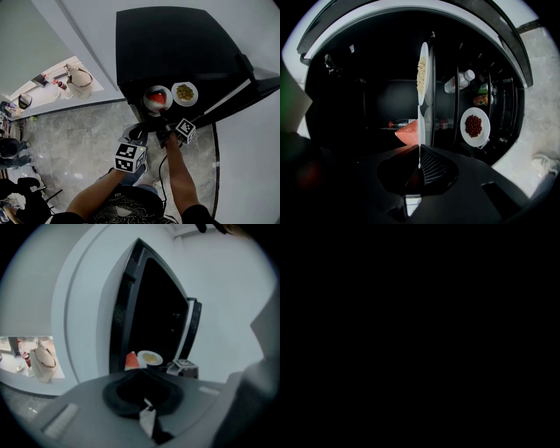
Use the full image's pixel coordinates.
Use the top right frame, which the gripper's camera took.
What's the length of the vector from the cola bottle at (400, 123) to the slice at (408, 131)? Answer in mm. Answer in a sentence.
The vector from the cola bottle at (400, 123) to the slice at (408, 131) has a length of 202 mm.
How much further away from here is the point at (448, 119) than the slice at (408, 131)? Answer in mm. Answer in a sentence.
The depth gap between the slice at (408, 131) and the farther point at (448, 119) is 237 mm.
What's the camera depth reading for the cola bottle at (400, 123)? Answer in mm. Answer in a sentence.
The cola bottle at (400, 123) is at a depth of 332 mm.
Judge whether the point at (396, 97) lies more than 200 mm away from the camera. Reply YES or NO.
YES.
